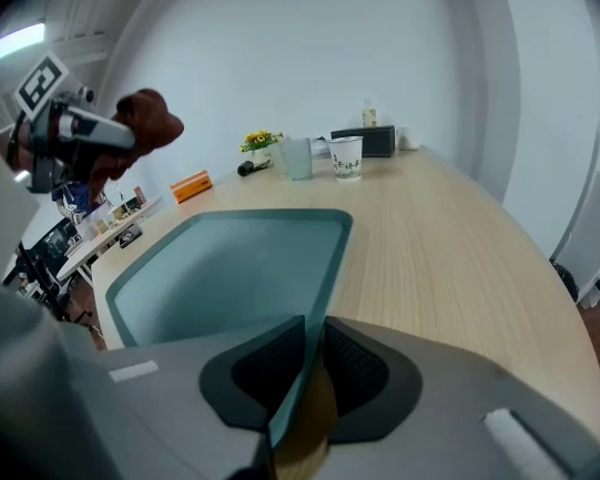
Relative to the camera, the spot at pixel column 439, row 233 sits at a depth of 151mm.
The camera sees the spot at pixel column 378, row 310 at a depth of 109mm.
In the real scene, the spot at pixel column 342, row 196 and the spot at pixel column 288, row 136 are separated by 773mm, point to point.
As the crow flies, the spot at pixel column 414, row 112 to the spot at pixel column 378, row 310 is 898mm.
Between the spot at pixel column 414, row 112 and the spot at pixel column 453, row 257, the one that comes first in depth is the spot at pixel column 453, row 257.
